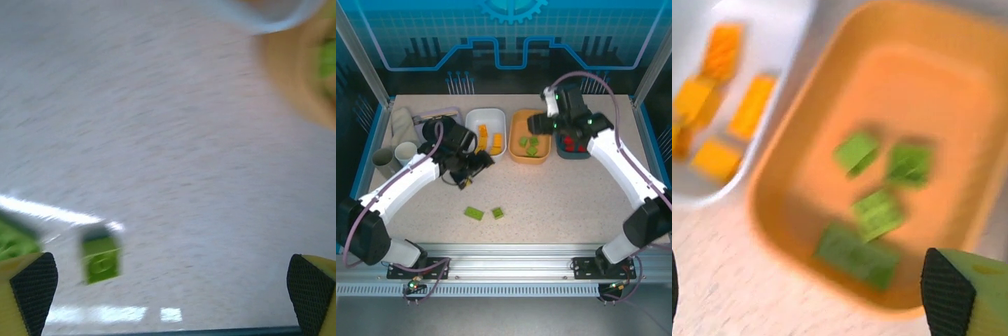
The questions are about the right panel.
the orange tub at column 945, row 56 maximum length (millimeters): 244
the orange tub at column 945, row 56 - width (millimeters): 164
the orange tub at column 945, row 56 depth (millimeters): 379
